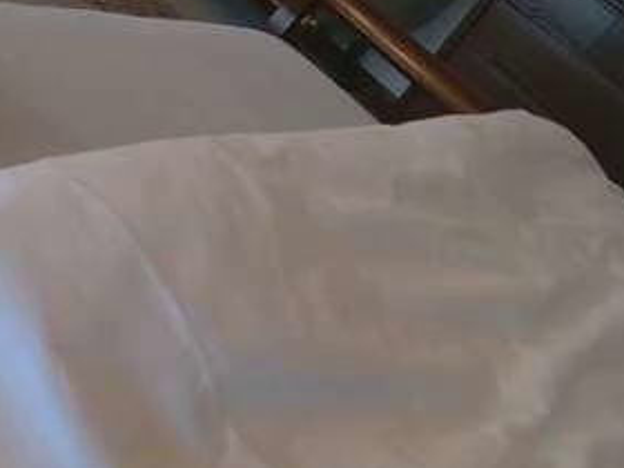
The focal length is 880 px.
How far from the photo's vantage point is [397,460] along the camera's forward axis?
45.2 centimetres

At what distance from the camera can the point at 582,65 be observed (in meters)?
3.033

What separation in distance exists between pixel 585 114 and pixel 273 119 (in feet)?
6.367

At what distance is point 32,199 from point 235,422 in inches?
5.24

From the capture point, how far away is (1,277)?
323 millimetres

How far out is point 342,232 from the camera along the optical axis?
0.611 m

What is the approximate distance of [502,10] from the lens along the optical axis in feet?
10.208

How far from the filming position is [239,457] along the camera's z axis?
37.6 centimetres

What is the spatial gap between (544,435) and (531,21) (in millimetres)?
2677

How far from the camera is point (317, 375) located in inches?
17.92

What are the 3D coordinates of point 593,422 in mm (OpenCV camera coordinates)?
(202, 138, 660)

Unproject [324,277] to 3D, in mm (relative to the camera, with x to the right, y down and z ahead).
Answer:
(7, 26, 526)

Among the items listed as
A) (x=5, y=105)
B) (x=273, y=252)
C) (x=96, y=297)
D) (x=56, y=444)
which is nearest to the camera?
(x=56, y=444)

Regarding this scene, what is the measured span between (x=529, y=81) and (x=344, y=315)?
2724 mm

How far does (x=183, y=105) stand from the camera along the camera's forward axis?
3.806 ft

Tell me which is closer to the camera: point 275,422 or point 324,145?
point 275,422

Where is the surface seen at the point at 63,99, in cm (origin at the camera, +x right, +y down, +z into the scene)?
(-27.2, -14.8, 95.7)

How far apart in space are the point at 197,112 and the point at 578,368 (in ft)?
2.054

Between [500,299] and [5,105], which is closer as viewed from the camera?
[500,299]

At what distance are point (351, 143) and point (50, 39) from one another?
477 mm

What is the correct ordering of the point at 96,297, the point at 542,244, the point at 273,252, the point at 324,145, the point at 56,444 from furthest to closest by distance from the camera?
the point at 542,244 > the point at 324,145 > the point at 273,252 > the point at 96,297 > the point at 56,444

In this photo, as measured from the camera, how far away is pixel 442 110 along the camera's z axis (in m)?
1.754

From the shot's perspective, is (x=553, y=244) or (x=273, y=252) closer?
(x=273, y=252)
